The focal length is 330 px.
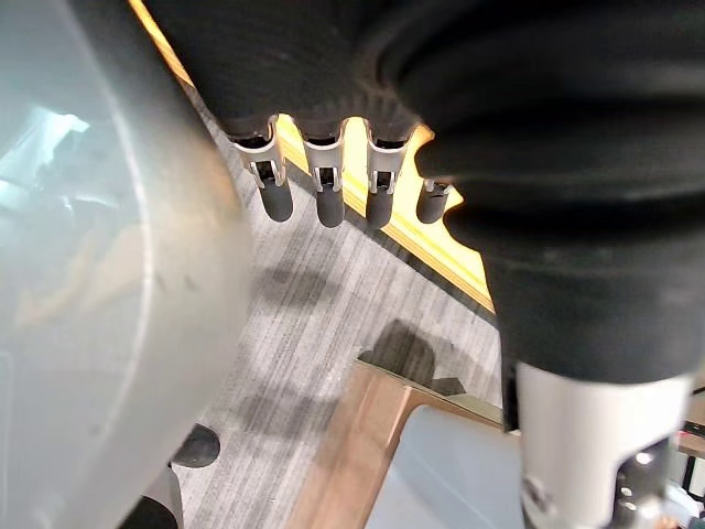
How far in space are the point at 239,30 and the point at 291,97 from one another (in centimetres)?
1.9

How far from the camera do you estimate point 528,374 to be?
6.0 cm

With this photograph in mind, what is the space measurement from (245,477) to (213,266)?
2.094 ft

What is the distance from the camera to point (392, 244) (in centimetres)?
72.8

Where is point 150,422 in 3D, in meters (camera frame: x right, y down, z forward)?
(-0.049, 0.034, 0.076)

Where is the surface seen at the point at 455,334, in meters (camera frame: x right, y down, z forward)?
(0.236, 0.151, 0.841)

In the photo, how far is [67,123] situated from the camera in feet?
0.189

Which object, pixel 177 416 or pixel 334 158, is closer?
pixel 177 416

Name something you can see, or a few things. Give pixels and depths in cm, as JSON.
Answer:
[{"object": "floor", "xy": [299, 332], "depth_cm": 62.6}]

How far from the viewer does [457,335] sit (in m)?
0.846

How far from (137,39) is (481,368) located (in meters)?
0.961

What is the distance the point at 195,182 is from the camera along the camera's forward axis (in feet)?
0.249

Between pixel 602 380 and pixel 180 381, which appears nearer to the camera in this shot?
pixel 602 380

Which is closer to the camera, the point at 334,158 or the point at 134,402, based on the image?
the point at 134,402

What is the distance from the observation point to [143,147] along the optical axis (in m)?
0.065

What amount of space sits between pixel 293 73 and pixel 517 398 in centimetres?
7.9

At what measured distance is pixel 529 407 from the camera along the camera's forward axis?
2.39 inches

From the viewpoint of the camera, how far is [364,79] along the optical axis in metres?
0.069
